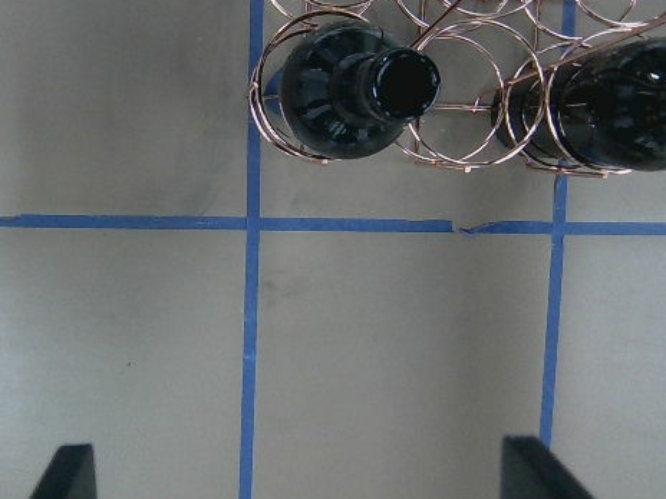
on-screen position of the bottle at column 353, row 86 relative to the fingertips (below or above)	above
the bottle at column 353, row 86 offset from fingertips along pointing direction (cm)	12.6
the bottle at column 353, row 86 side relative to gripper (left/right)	right
